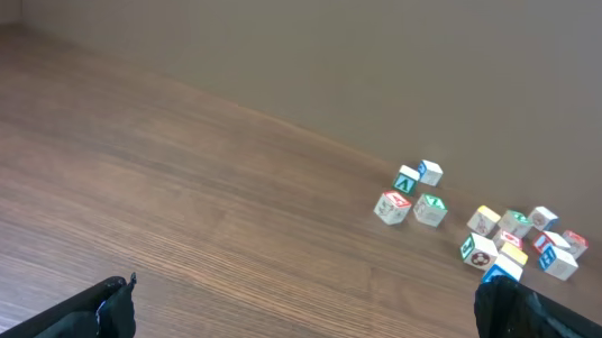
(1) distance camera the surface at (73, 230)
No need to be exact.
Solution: 30 centimeters
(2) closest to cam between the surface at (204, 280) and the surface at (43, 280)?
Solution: the surface at (43, 280)
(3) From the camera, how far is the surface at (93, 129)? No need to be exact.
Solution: 43 centimeters
